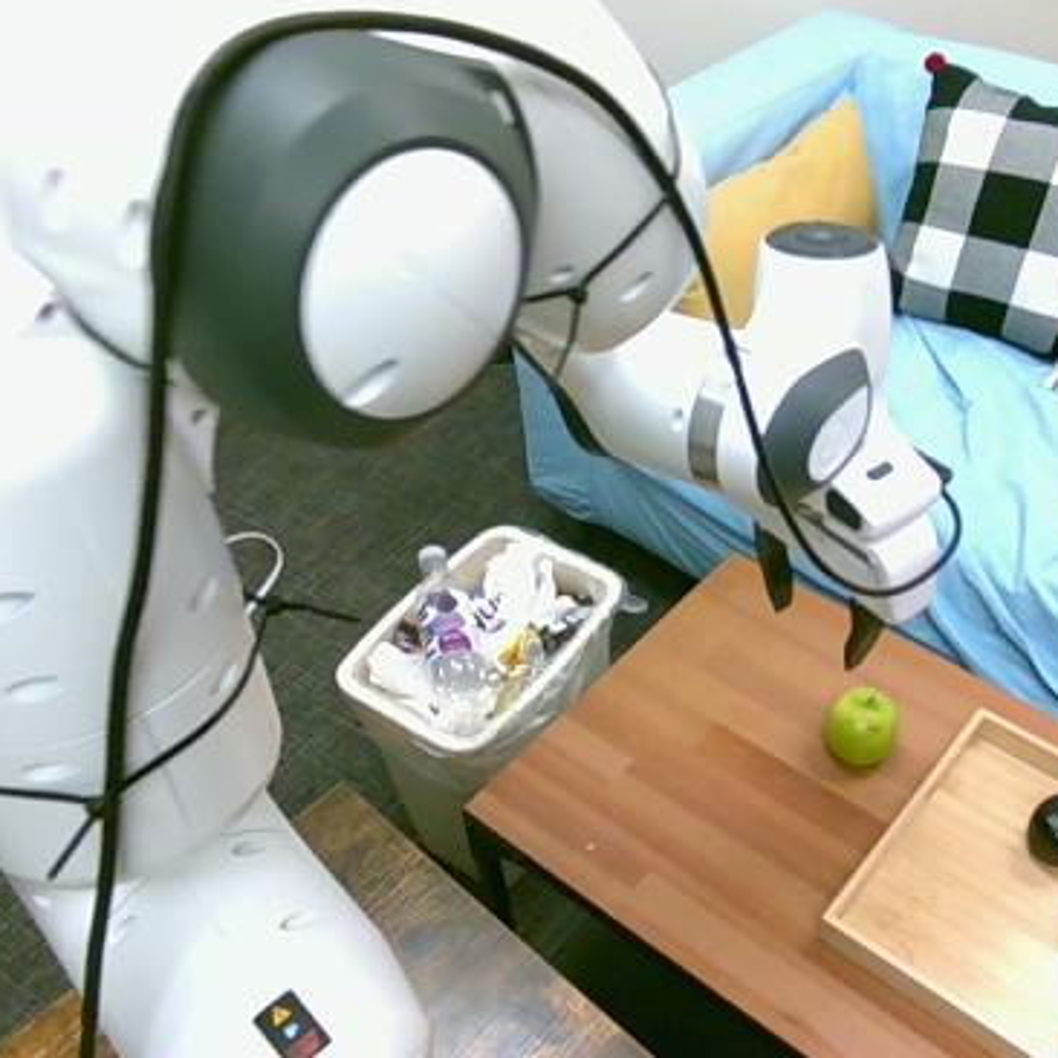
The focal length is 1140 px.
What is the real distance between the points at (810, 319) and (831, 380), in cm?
3.9
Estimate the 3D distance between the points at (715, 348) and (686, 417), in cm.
4.4
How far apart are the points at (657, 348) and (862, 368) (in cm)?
12.3
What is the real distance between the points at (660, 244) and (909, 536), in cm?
36.3
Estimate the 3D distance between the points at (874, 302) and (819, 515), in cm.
17.9
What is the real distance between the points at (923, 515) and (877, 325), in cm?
13.8
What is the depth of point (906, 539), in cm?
76.2
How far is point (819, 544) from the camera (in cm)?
83.9
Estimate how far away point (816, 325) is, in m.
0.665
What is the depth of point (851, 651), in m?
0.892
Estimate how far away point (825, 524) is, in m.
0.822
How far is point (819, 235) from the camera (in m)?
0.688
